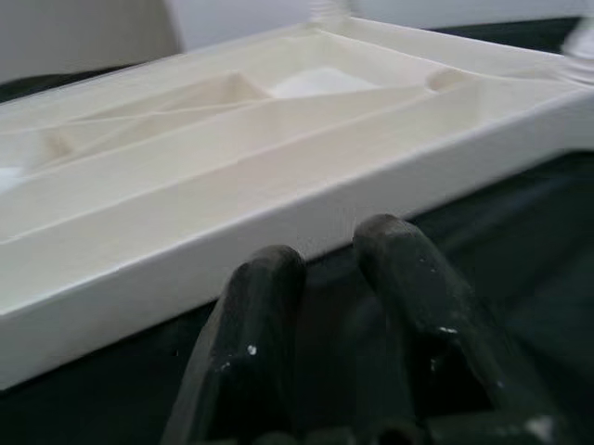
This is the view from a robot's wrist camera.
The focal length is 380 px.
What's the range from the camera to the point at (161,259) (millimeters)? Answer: about 122 mm
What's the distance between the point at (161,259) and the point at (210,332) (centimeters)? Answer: about 6.4 cm
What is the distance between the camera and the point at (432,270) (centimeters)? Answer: about 6.6 cm
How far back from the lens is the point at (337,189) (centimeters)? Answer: about 13.2 cm
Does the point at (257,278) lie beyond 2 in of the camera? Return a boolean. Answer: true
